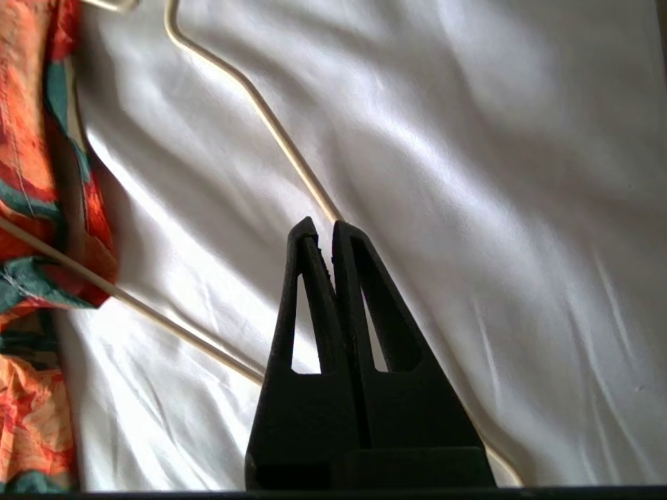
How far is the spot at (174, 391) from me, looking through this camera? Use a full sentence.
Answer: The spot at (174, 391) lies at roughly 20.7 centimeters from the camera.
Estimate the distance from the camera to the spot at (230, 157). Use a full sentence.
Answer: The distance from the camera to the spot at (230, 157) comes out to 16.7 centimeters.
Need depth of the spot at (588, 448) from the camera. Use a full sentence.
Answer: In camera coordinates, the spot at (588, 448) has a depth of 17.6 centimeters.
In this picture, how far from the camera is the spot at (3, 407)? Use a full sentence.
Answer: The distance from the camera to the spot at (3, 407) is 22.7 centimeters.
Need depth of the spot at (583, 246) from the camera. Use a full sentence.
Answer: The depth of the spot at (583, 246) is 16.0 centimeters.
How far is the spot at (369, 165) from where the picture was taken? Use a full sentence.
Answer: The spot at (369, 165) is at a depth of 16.1 centimeters.
Where along the depth axis is the spot at (442, 130), counting from the camera? Use a full sentence.
Answer: The picture puts the spot at (442, 130) at a depth of 15.4 centimeters.
